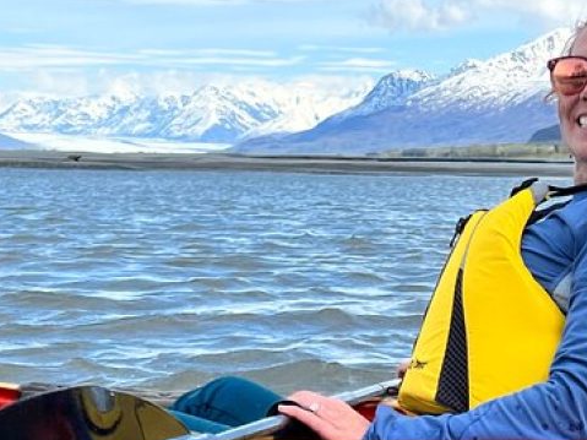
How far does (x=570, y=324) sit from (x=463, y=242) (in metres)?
0.46

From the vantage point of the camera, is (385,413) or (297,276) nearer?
(385,413)

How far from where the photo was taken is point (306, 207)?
2635 centimetres

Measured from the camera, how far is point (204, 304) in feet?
32.3

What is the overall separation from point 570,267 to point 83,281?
345 inches

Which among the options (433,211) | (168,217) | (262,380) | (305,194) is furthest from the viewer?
(305,194)

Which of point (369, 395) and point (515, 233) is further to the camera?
point (369, 395)

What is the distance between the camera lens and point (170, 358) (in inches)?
303

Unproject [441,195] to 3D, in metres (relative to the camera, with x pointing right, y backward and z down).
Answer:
(4.27, -35.62, -0.71)

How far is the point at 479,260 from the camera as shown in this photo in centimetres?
286

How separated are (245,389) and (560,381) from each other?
981 mm

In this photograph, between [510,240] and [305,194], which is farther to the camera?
[305,194]

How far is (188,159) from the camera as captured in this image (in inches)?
2869

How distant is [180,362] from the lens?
24.9ft

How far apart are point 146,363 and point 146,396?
3.48m

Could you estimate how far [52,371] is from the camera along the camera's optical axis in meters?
7.31

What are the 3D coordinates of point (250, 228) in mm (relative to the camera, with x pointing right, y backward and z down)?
(-641, -18733, 129)

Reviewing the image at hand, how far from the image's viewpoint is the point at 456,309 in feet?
9.58

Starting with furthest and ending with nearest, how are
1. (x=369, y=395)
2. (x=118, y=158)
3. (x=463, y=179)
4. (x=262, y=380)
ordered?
(x=118, y=158) > (x=463, y=179) > (x=262, y=380) > (x=369, y=395)

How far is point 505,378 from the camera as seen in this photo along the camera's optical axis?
2807 millimetres

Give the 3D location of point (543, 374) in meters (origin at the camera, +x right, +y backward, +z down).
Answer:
(0.56, -2.77, 0.35)

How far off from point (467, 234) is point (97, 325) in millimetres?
6052

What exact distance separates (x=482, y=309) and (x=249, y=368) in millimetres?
4676
